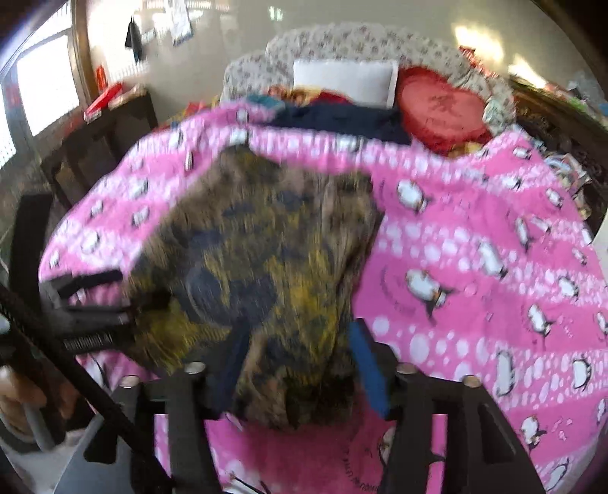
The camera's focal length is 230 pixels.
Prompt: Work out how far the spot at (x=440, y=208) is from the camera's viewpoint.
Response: 10 in

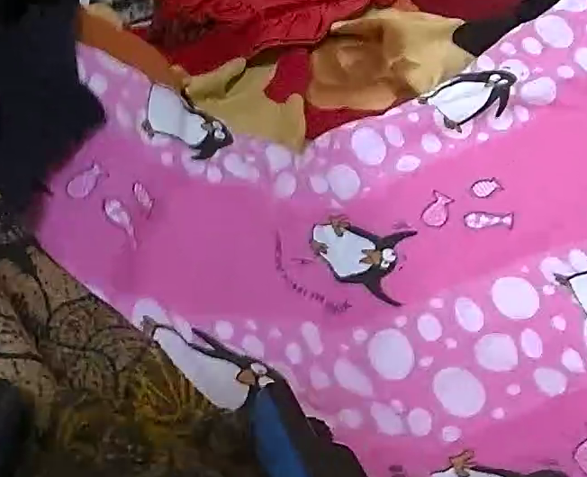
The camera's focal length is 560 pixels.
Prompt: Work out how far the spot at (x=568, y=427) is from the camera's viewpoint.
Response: 7 in

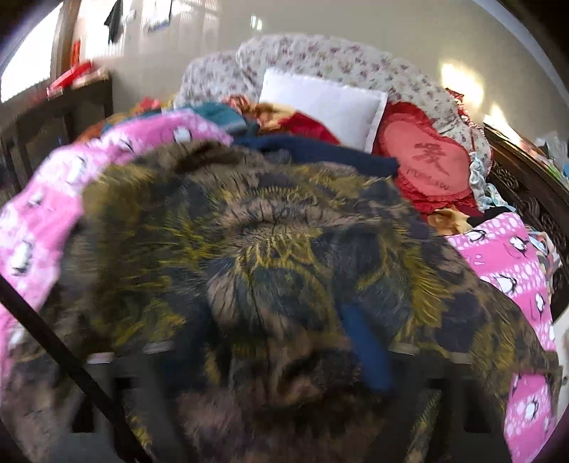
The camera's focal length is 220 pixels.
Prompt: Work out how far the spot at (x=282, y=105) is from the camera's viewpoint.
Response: 19 in

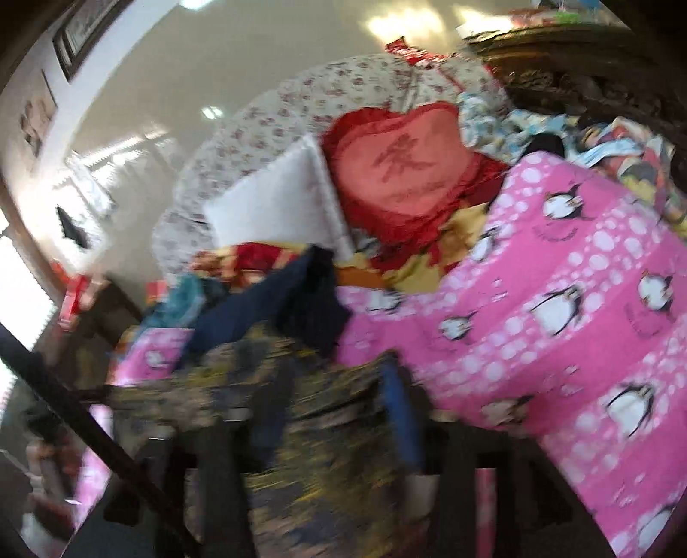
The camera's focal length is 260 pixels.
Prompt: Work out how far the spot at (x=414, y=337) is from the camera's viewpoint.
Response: 12 in

